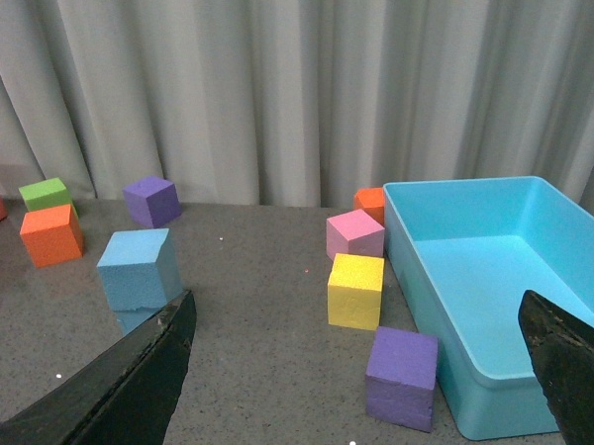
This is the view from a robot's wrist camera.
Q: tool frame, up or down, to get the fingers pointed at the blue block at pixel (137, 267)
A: It's down in the gripper's frame.
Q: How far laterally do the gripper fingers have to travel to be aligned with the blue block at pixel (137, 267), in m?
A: It's 0.185 m left.
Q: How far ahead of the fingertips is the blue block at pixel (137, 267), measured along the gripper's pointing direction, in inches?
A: Something like 9.0 in.
